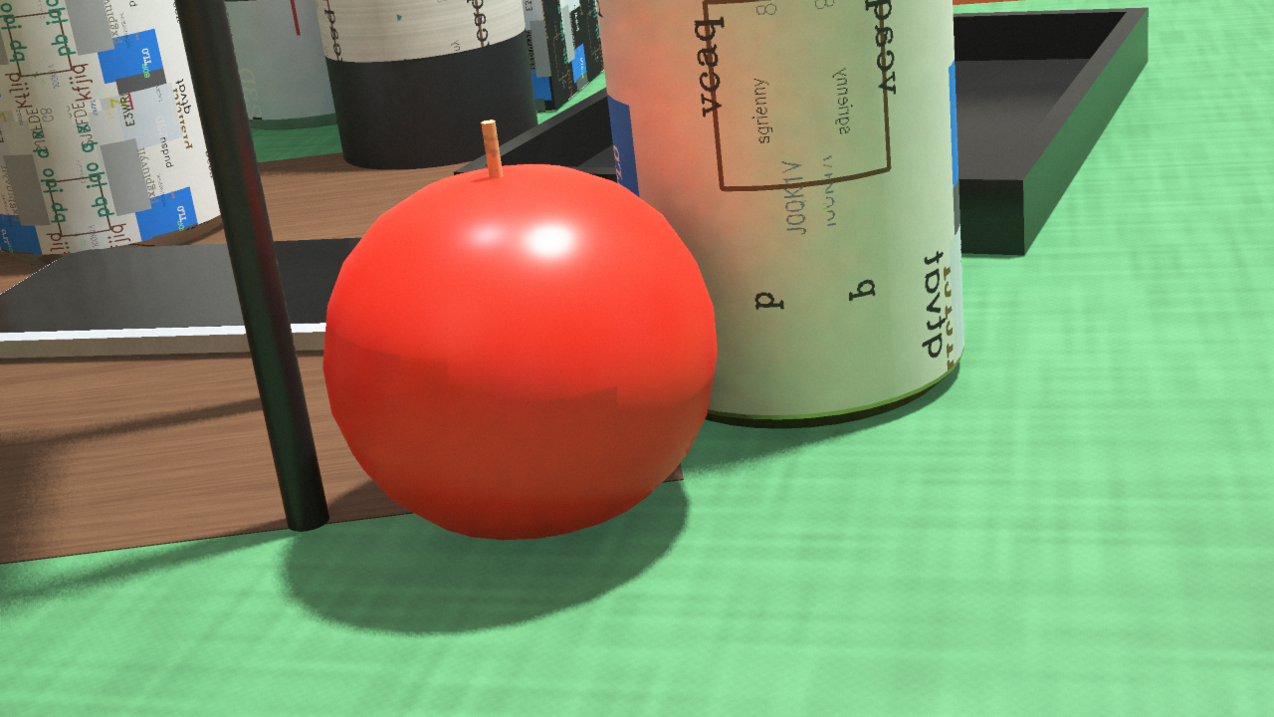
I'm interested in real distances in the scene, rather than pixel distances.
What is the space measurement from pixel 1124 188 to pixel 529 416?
0.865ft

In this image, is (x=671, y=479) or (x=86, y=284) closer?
(x=671, y=479)

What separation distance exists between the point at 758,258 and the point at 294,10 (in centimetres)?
38.2

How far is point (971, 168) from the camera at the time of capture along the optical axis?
488 millimetres

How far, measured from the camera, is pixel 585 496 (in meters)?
0.276

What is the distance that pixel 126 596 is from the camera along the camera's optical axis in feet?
0.976

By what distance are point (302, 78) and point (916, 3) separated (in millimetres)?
396

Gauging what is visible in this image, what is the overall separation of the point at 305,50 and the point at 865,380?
39.0cm

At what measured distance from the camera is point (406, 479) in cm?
27.6

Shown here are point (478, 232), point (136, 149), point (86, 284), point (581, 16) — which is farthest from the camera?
point (581, 16)

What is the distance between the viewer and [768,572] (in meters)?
0.280

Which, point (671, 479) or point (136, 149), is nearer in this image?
point (671, 479)

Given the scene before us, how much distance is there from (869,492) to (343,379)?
0.335ft

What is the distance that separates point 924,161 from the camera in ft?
1.045

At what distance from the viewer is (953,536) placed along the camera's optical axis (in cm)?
28.4

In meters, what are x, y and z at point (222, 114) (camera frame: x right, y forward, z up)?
(-0.074, 0.283, 0.044)

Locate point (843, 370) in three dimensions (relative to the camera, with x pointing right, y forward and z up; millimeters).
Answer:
(42, 324, -3)

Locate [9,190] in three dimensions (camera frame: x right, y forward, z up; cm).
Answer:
(-19.8, 49.7, 5.3)

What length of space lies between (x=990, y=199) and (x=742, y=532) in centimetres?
16.1

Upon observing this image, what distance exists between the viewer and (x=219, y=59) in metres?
0.280

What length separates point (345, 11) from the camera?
1.843 feet

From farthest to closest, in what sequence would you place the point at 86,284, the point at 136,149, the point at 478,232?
the point at 136,149
the point at 86,284
the point at 478,232

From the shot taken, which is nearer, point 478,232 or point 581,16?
point 478,232
